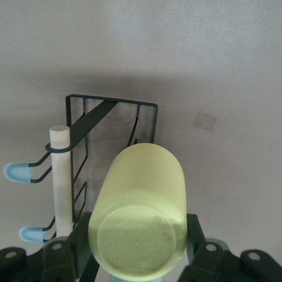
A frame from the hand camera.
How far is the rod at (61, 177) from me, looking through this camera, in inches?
7.2 in

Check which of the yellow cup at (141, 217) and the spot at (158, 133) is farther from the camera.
The spot at (158, 133)

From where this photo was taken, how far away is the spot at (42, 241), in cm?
23.8 cm

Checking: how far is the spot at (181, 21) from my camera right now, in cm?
28.1 cm

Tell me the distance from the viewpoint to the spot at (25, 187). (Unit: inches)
16.0 in

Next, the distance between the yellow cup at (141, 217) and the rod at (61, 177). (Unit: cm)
8.5 cm

